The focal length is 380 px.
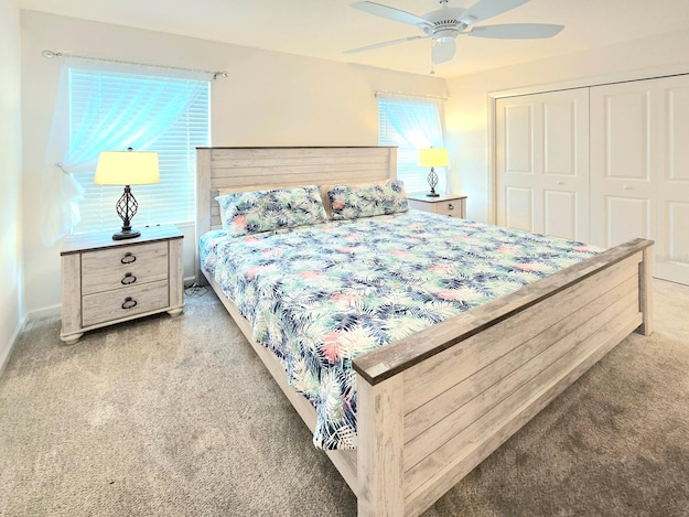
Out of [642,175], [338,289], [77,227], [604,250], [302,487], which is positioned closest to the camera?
[302,487]

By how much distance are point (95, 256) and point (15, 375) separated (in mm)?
810

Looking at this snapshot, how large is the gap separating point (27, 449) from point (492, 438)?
1.92m

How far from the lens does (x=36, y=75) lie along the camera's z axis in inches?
107

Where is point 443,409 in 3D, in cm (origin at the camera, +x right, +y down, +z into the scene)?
(33, 51, 129)

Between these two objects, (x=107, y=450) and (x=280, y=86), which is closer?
(x=107, y=450)

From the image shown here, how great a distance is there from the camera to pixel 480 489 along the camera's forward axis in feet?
4.67

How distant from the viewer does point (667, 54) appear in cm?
336

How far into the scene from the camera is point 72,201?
290 cm

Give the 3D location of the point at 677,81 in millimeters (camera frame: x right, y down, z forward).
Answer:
(2911, -1552, 3354)

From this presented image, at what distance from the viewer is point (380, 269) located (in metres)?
2.05

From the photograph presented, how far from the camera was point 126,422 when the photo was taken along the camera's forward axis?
1.79 metres

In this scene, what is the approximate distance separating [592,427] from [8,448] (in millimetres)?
2533

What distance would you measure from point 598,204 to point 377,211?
7.71 feet

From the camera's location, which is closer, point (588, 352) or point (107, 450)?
point (107, 450)

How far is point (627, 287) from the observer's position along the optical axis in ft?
7.68

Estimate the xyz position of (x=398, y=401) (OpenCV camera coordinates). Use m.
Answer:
(0.16, 0.42, 1.11)

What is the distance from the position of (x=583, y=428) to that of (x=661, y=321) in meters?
1.64

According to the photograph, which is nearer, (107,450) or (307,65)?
(107,450)

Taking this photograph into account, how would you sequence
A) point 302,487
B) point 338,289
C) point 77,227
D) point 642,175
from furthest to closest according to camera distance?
point 642,175 → point 77,227 → point 338,289 → point 302,487

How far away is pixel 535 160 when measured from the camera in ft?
14.7

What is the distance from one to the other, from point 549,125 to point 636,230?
144 centimetres

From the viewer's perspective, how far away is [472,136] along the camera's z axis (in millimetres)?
4989
